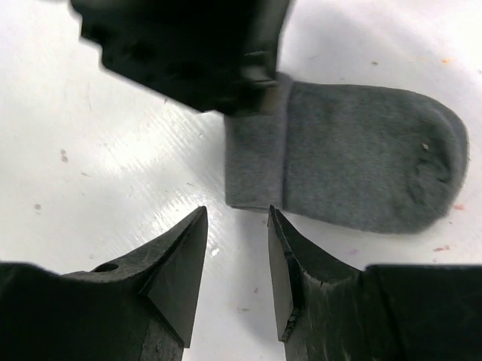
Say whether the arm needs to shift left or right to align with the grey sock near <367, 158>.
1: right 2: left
1
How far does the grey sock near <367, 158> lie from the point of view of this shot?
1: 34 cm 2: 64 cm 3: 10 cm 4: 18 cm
4
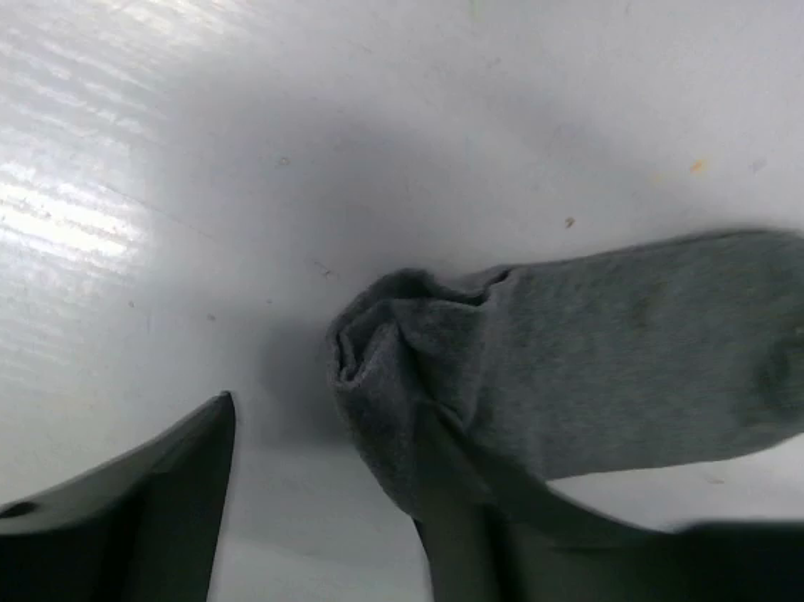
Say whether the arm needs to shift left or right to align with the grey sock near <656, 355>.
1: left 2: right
2
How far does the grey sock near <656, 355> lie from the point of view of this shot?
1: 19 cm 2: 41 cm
1
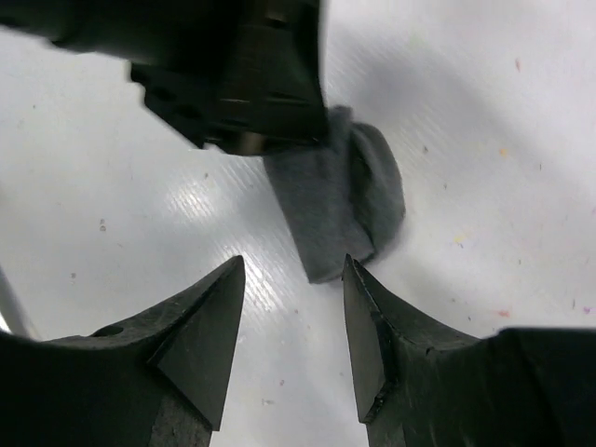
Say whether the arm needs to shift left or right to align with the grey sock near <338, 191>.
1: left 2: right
2
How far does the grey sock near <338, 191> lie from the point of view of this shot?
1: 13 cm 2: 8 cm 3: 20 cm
3
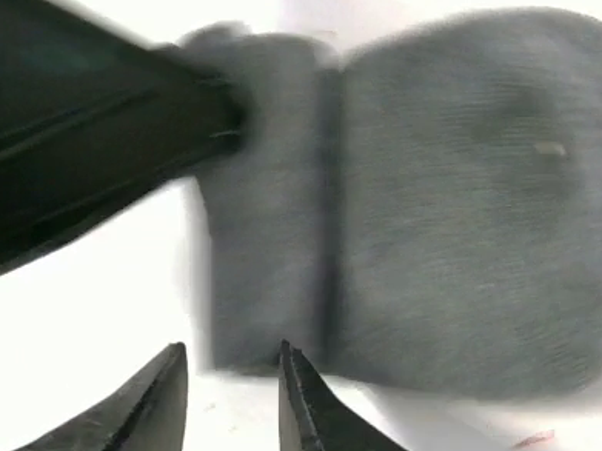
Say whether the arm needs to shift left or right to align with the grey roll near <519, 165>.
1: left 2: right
2
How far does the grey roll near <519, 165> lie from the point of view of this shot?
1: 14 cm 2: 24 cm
1
